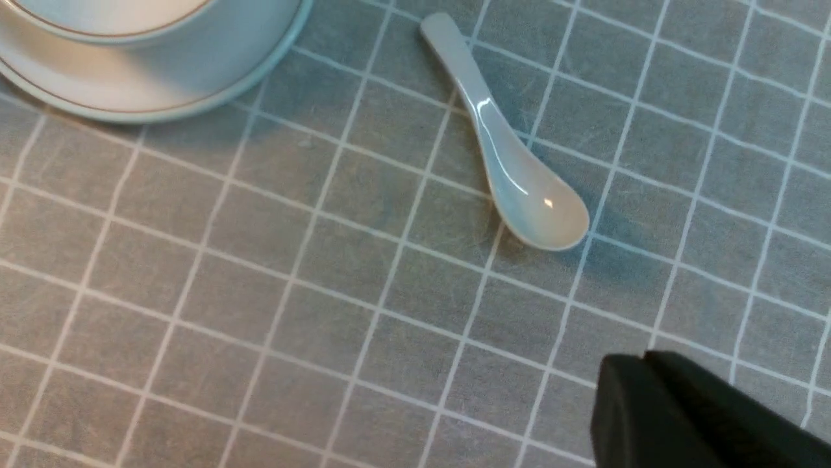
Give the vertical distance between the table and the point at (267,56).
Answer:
approx. 0.019 m
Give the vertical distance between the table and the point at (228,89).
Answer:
approx. 0.019 m
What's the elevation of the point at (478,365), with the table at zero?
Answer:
approx. 0.000 m
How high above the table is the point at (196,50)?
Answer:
approx. 0.018 m
